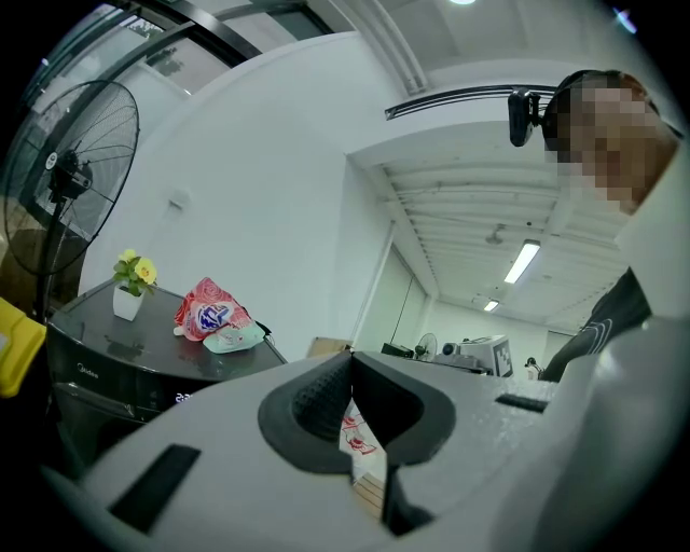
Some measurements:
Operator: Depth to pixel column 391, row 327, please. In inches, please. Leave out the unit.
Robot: 131.1
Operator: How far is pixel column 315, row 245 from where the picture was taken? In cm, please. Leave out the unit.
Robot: 133.1
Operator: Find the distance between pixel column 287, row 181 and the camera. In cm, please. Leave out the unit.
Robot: 103.7
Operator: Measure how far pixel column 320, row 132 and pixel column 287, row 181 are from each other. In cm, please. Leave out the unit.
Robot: 59.9
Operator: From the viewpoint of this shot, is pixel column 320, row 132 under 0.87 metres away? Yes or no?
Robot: No
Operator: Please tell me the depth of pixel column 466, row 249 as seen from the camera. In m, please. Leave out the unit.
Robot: 2.501
